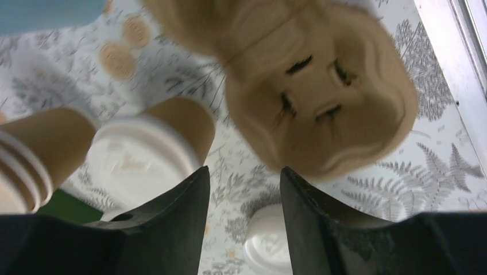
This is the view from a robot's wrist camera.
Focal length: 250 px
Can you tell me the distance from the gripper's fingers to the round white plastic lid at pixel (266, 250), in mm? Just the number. 182
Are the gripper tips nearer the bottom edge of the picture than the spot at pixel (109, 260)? no
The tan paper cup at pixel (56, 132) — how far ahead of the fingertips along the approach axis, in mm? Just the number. 83
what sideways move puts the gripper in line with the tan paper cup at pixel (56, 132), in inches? left by 7
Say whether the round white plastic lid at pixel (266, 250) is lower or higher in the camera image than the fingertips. lower
